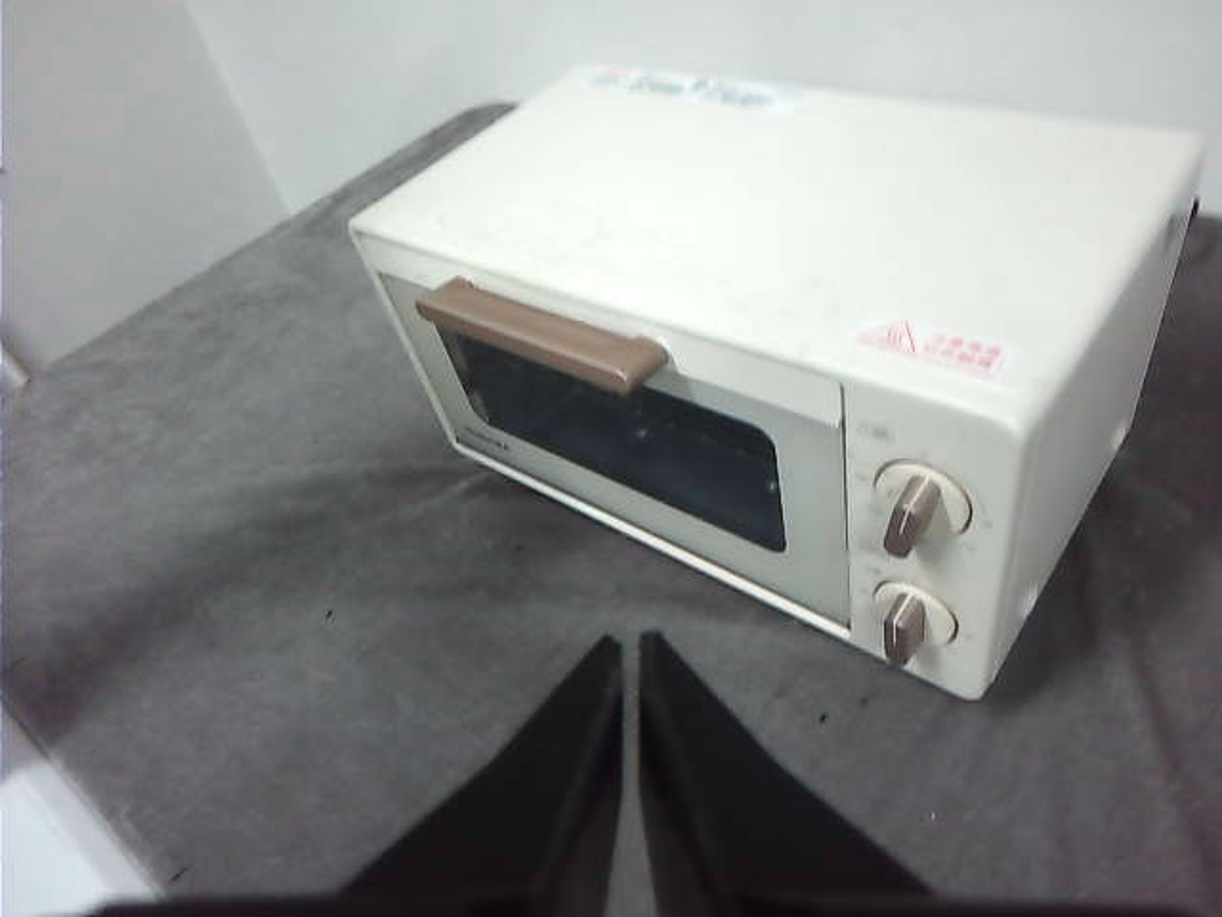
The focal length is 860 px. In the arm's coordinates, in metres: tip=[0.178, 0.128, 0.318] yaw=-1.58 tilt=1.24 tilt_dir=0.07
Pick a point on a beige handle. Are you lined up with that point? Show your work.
Beige handle: pixel (613, 362)
Spot straight below the gripper: below the image
Gap right in the image ≈ -0.027 m
Gap up in the image ≈ 0.224 m
Image right, in the arm's axes = (cos(yaw), sin(yaw)) = (cos(-1.58), sin(-1.58)) = (-0.009, -1.000)
Image up, in the arm's axes = (-sin(yaw), cos(yaw)) = (1.000, -0.009)
Move = gap right · image right + gap up · image up = -0.027 · (-0.009, -1.000) + 0.224 · (1.000, -0.009) = (0.224, 0.025) m
New position = tip + move = (0.178, 0.128) + (0.224, 0.025) = (0.402, 0.153) m
Distance to move = √(0.224² + 0.025²) = 0.225 m
Lined up (within 0.02 m)? 0.225 ≥ 0.02, so no
